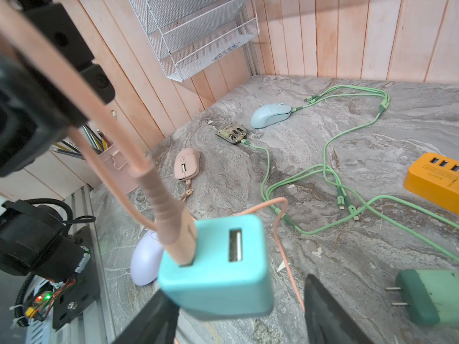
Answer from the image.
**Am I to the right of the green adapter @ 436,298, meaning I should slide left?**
No.

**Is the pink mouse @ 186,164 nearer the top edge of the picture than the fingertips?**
Yes.

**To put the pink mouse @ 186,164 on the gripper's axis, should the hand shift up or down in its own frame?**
Move down.

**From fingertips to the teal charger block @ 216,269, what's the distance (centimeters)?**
Close to 3.4 cm.

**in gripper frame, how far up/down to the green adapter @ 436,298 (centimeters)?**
Move the gripper 8.7 cm down.

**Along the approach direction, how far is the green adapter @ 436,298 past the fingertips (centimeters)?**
The green adapter @ 436,298: 5.3 cm.

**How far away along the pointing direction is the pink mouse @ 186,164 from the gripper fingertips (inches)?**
The pink mouse @ 186,164: 14.4 in.

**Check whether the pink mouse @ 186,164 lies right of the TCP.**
No.

